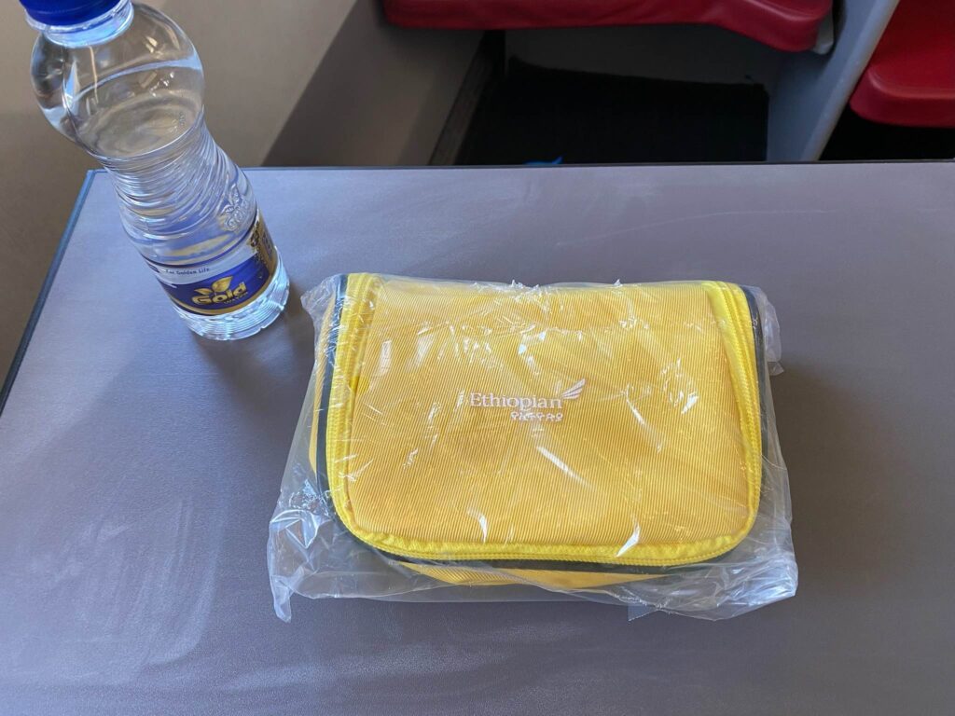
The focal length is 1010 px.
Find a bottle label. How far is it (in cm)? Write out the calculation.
Position in the image: (227, 282)
Endpoints: (176, 305), (274, 252)
Span in the image = √((274 − 176)² + (305 − 252)²) = 111 px
Physical span ≈ 5.9 cm
Distance from the camera = focal length × physical span ÷ span in the image = 1010 × 5.9 ÷ 111 = 53.7 cm
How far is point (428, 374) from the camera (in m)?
0.493
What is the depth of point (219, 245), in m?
0.536
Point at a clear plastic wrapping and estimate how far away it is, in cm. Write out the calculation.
Position in the image: (535, 446)
Endpoints: (291, 449), (777, 449)
Span in the image = 777 − 291 = 486 px
Physical span ≈ 22.7 cm
Distance from the camera = focal length × physical span ÷ span in the image = 1010 × 22.7 ÷ 486 = 47.2 cm
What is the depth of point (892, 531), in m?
0.495
